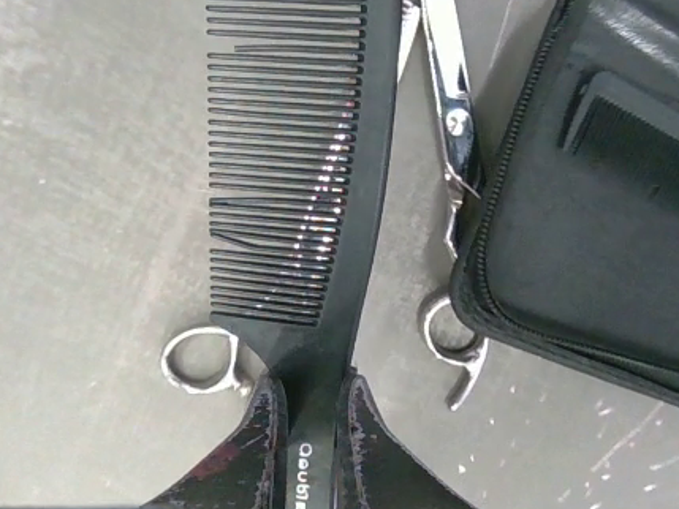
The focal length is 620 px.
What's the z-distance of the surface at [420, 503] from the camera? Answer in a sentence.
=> Its depth is about 0.08 m.
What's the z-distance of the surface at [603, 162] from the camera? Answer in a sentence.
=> Its depth is about 0.19 m.
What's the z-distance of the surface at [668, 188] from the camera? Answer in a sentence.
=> Its depth is about 0.20 m.
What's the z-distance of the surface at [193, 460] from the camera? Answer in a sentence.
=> Its depth is about 0.22 m.
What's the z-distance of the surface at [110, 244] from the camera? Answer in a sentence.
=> Its depth is about 0.20 m.
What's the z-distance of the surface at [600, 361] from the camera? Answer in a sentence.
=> Its depth is about 0.20 m.
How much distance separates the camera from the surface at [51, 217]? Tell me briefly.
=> Approximately 0.20 m.
